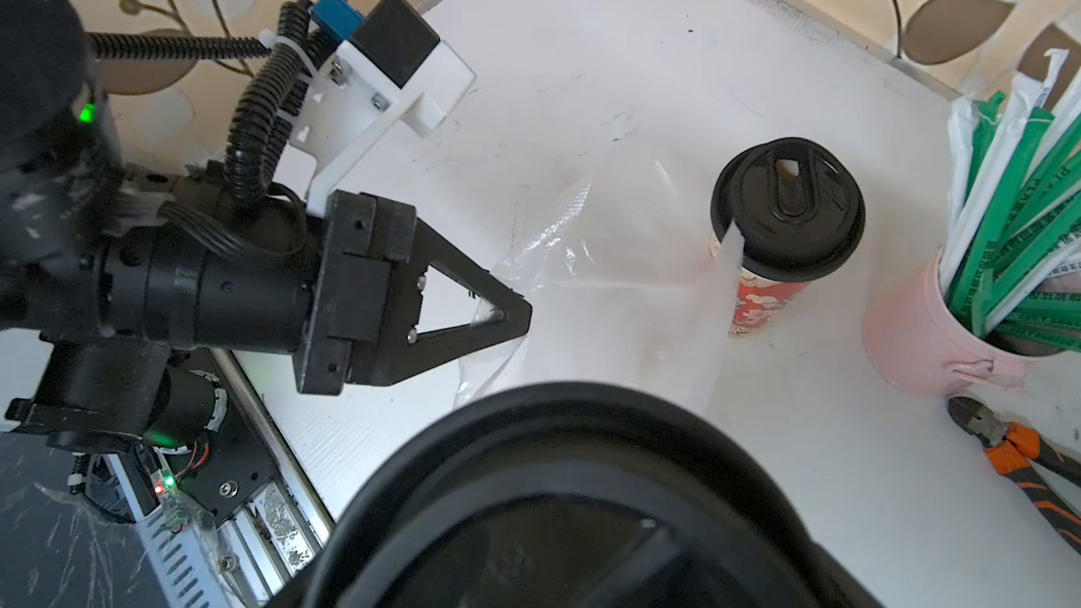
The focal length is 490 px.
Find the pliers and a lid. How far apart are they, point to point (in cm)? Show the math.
Pliers: at (1013, 444), depth ≈ 38.3 cm
Lid: at (788, 191), depth ≈ 29.5 cm
Offset across the image ≈ 27.2 cm
Depth offset = 38.3 - 29.5 = 8.8 cm
Distance = √(offset across the image² + depth offset²) = √(27.2² + 8.8²) = 28.6 cm
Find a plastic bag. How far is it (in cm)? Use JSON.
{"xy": [626, 286], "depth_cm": 47.4}
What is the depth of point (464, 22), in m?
0.625
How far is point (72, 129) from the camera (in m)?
0.120
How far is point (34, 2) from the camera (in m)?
0.110
